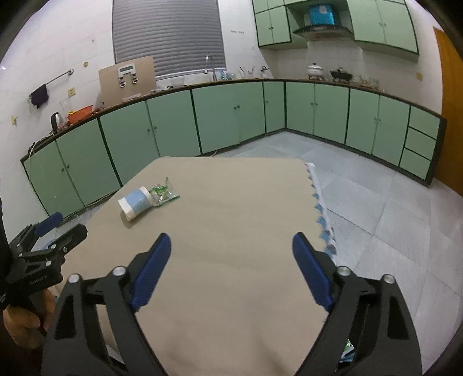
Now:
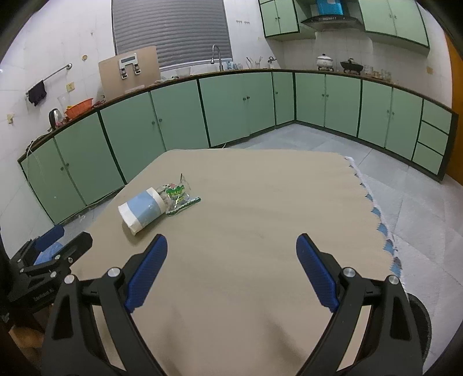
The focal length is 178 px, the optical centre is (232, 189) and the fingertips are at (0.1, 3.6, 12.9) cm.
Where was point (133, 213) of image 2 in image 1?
[129, 204]
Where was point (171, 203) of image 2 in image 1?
[157, 198]
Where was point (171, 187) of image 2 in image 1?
[158, 186]
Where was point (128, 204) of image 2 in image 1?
[126, 198]
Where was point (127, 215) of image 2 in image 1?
[125, 206]
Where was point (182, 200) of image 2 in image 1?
[166, 196]
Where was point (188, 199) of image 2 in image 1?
[170, 196]
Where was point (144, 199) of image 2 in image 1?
[137, 194]
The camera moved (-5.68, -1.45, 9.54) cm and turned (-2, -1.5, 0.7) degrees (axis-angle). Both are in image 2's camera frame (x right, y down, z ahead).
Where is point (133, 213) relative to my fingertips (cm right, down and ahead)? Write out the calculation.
Same point in image 1: (129, 204)
Lens distortion: large, but it has little effect on this depth
With the camera's turn undone = (129, 204) rotated by (2, 1.5, -0.7) degrees = (136, 199)
Disparity in y = 199 - 213 = -14 px
Pixels from centre = 199 - 189 = 10 px
Depth = (focal length * move down - pixels from centre * move ahead) / disparity = (178 * (-1.45) - 10 * 9.54) / (-14) = (-258.1 - 95.4) / (-14) = -353.5 / (-14) = 25.2 cm
Right of the camera ~ -15.9 cm
Down from the camera ~ 3.8 cm
Offset = (right, down, depth) - fingertips = (-15.9, 3.8, 25.2) - (0.1, 3.6, 12.9) = (-16.0, 0.2, 12.3) cm
Would the fingertips close on that exact spot? no
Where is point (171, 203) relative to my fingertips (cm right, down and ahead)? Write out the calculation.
Same point in image 1: (157, 198)
Lens distortion: small
With the camera's turn undone = (157, 198) rotated by (2, 1.5, -0.7) degrees = (163, 193)
Disparity in y = 193 - 203 = -10 px
Pixels from centre = 193 - 189 = 4 px
Depth = (focal length * move down - pixels from centre * move ahead) / disparity = (178 * (-1.45) - 4 * 9.54) / (-10) = (-258.1 - 38.16) / (-10) = -296.26 / (-10) = 29.6 cm
Right of the camera ~ -10.7 cm
Down from the camera ~ 2.4 cm
Offset = (right, down, depth) - fingertips = (-10.7, 2.4, 29.6) - (0.1, 3.6, 12.9) = (-10.8, -1.2, 16.7) cm
Would the fingertips close on that exact spot? no
